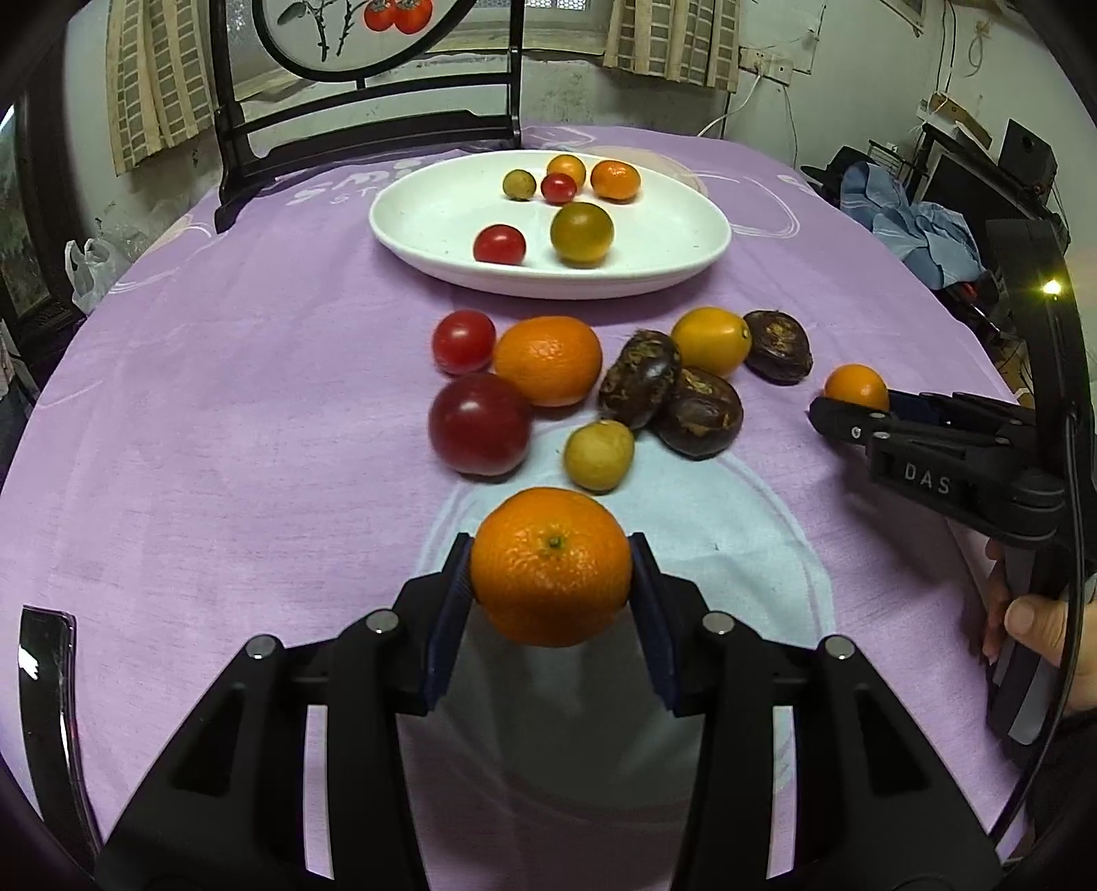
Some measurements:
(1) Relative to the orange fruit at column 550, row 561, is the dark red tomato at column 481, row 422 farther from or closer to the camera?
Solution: farther
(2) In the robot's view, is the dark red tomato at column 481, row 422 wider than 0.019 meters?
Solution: Yes
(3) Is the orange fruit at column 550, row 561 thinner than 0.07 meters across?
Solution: Yes
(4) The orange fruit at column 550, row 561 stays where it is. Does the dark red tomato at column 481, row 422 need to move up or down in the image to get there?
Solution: down
